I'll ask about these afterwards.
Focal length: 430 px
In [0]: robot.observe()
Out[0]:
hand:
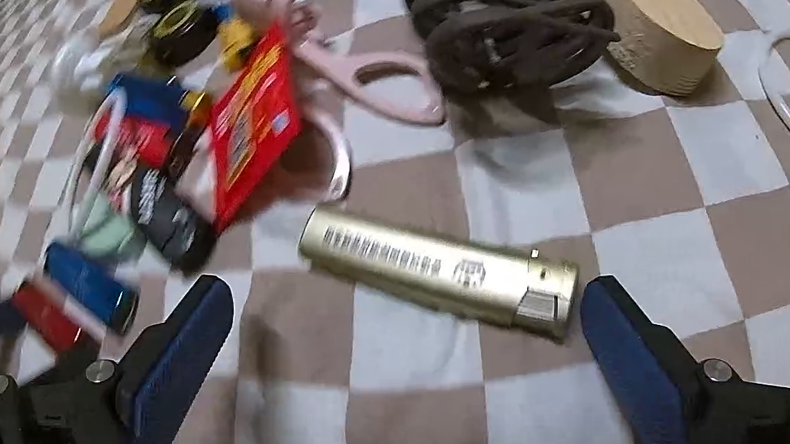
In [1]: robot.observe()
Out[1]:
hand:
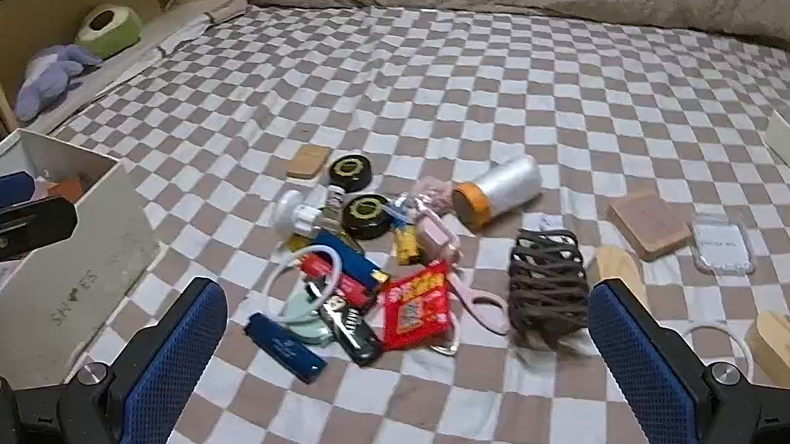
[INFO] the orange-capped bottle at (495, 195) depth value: 387 mm
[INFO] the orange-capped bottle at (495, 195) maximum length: 94 mm
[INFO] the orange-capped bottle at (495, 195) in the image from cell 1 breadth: 42 mm
